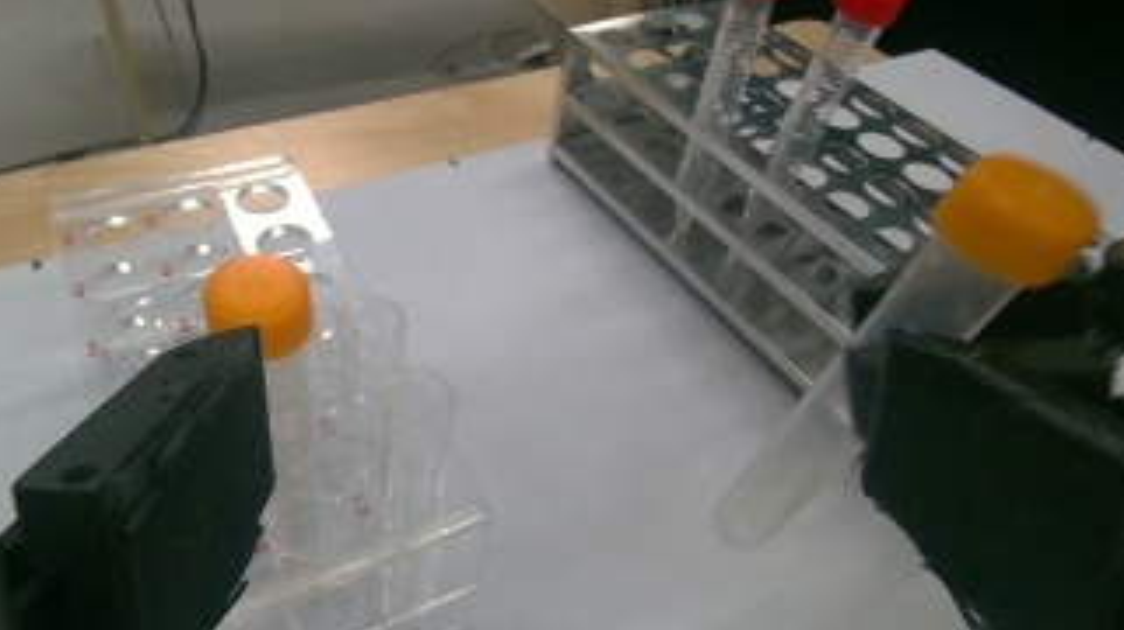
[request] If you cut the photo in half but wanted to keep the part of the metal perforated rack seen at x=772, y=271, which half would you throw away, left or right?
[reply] Left
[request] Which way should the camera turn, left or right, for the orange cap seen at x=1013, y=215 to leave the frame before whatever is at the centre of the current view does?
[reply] Left
